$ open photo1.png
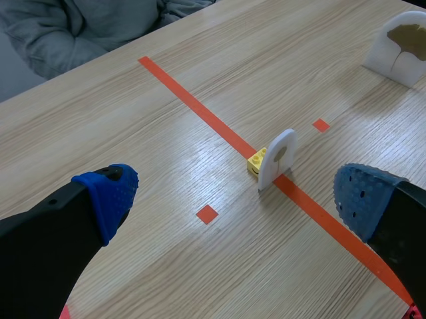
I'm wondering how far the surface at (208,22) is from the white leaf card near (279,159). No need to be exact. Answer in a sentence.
A straight line from the white leaf card near (279,159) to the surface at (208,22) would be 40 centimeters long.
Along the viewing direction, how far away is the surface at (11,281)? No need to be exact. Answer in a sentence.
Along the camera's viewing axis, the surface at (11,281) is 6 centimeters out.
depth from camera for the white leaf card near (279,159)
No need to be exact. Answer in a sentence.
The distance from the camera to the white leaf card near (279,159) is 31 centimeters.
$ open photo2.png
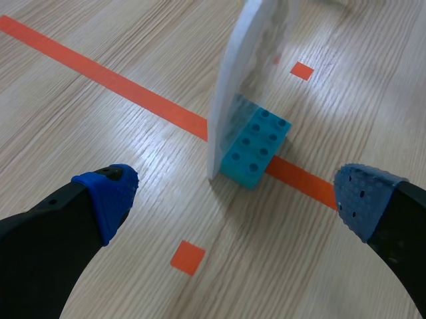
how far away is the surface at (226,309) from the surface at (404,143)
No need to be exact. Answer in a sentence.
The surface at (404,143) and the surface at (226,309) are 21 centimeters apart.
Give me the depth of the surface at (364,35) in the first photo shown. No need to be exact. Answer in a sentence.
The camera's distance to the surface at (364,35) in the first photo shown comes out to 50 centimeters.
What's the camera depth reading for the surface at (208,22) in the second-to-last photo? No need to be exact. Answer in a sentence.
The image puts the surface at (208,22) in the second-to-last photo at a depth of 55 centimeters.
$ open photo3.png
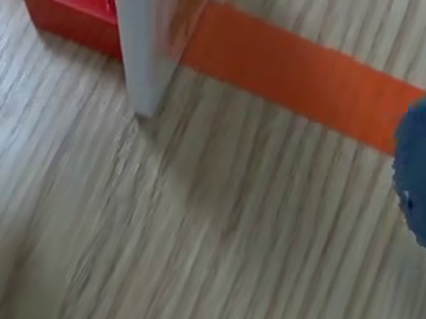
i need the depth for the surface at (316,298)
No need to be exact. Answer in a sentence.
The image puts the surface at (316,298) at a depth of 15 centimeters.
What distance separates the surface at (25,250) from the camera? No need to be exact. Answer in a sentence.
The surface at (25,250) appears at a camera distance of 14 centimeters.
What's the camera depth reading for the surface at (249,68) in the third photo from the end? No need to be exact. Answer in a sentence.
The image puts the surface at (249,68) in the third photo from the end at a depth of 46 centimeters.
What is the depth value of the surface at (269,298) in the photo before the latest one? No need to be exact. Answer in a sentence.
Seen from the camera, the surface at (269,298) in the photo before the latest one lies at a depth of 18 centimeters.
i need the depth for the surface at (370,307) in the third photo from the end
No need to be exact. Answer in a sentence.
The surface at (370,307) in the third photo from the end appears at a camera distance of 26 centimeters.
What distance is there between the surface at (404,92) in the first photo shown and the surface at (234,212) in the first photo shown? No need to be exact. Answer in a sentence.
A string stretched from the surface at (404,92) in the first photo shown to the surface at (234,212) in the first photo shown would measure 34 centimeters.
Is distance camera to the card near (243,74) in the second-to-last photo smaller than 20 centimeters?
Yes.
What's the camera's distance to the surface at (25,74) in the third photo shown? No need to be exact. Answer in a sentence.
The surface at (25,74) in the third photo shown is at a depth of 15 centimeters.
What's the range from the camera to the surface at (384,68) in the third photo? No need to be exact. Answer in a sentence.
In camera coordinates, the surface at (384,68) in the third photo has a depth of 16 centimeters.
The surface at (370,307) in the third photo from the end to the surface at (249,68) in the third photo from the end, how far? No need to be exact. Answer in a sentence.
A straight line from the surface at (370,307) in the third photo from the end to the surface at (249,68) in the third photo from the end would be 39 centimeters long.
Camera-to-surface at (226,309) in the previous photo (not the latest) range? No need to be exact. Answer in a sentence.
The surface at (226,309) in the previous photo (not the latest) lies at roughly 18 centimeters from the camera.
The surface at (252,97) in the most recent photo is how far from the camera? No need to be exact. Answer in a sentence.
The camera is separated from the surface at (252,97) in the most recent photo by 16 centimeters.
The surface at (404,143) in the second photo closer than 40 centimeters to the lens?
Yes.
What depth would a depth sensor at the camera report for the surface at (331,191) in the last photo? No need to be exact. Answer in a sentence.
Relative to the camera, the surface at (331,191) in the last photo sits at a depth of 16 centimeters.
